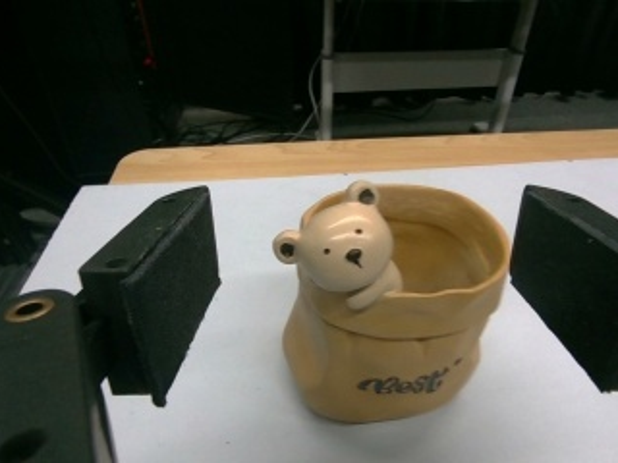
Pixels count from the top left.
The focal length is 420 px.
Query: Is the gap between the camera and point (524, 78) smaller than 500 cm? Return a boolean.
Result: True
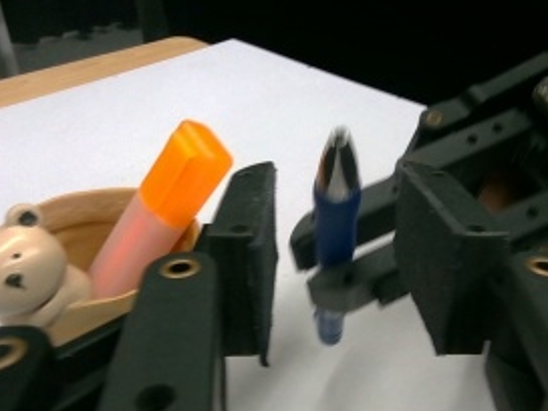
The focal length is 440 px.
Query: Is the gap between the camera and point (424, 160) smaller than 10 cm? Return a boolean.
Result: False
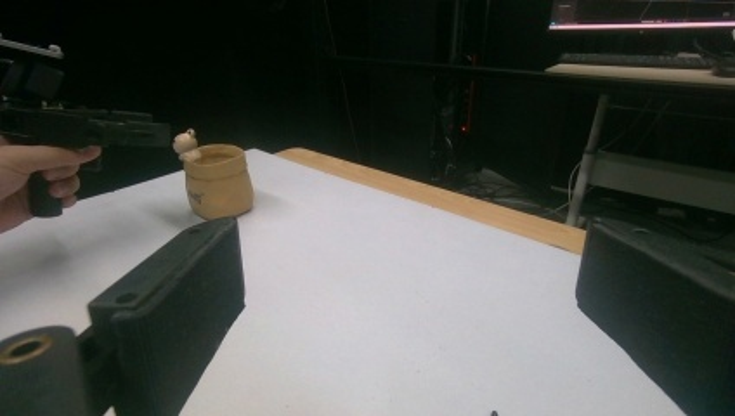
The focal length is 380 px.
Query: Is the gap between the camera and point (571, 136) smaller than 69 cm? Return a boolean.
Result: False
